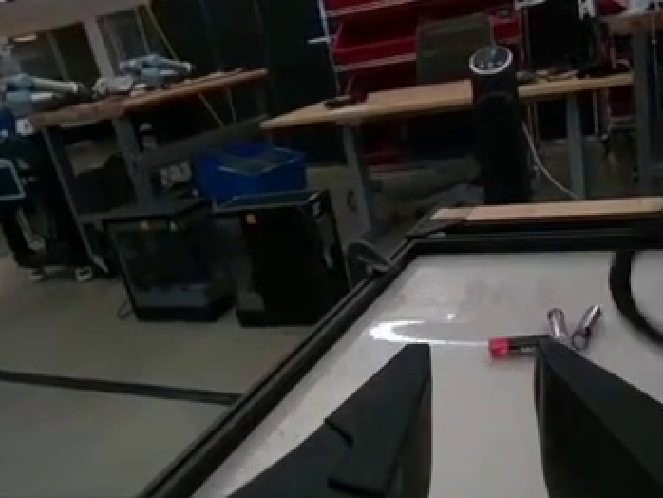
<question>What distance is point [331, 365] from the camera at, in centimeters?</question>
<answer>Along the camera's viewing axis, point [331, 365] is 52.5 centimeters out.</answer>
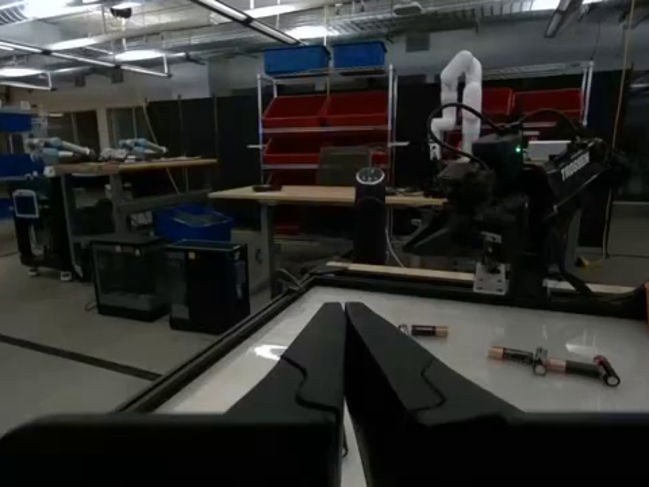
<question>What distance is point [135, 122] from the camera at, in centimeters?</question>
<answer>Along the camera's viewing axis, point [135, 122] is 481.8 centimeters out.</answer>
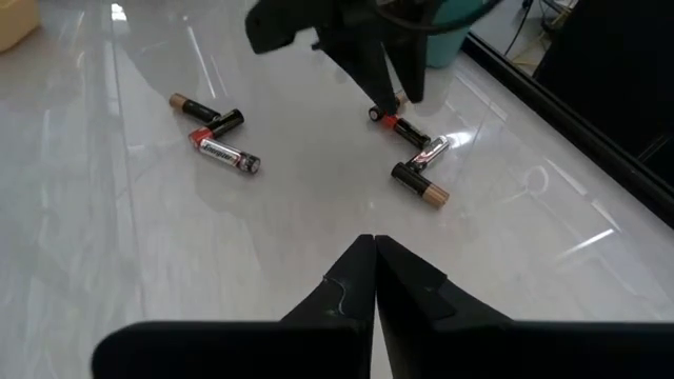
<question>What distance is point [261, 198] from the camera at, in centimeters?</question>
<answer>Along the camera's viewing axis, point [261, 198] is 26.0 centimeters out.</answer>
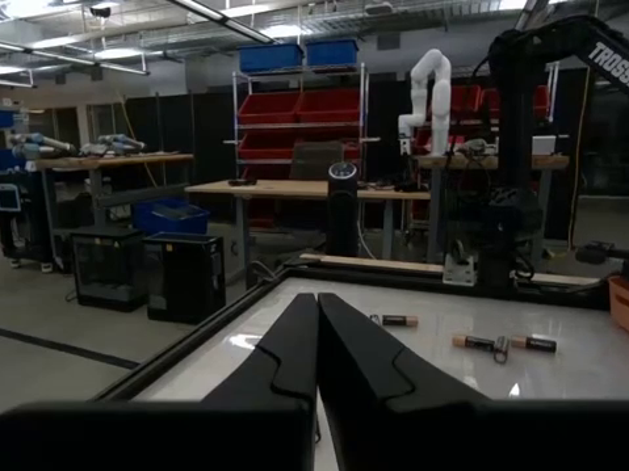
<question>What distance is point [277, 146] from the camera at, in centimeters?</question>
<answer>Along the camera's viewing axis, point [277, 146] is 384.9 centimeters out.</answer>
